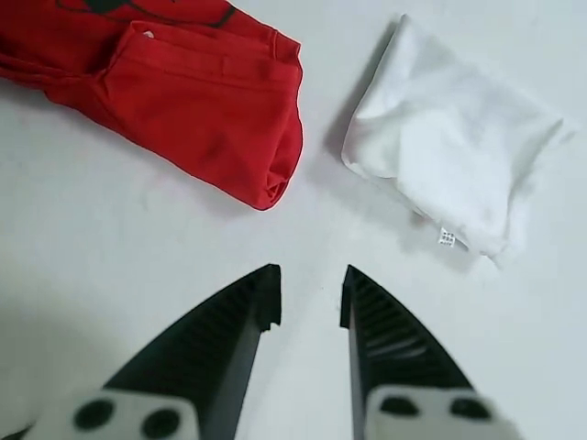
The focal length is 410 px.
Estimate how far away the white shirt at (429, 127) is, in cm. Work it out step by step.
Real size ≈ 15.5 cm
Opposite edges: (368, 88), (526, 189)
Apparent size = sqrt((526 - 368)^2 + (189 - 88)^2) = 188 px
Distance = focal length * real size / apparent size = 410 * 15.5 / 188 = 33.8 cm
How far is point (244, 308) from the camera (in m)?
0.11
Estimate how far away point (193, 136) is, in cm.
25.5
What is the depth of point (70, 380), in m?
0.25
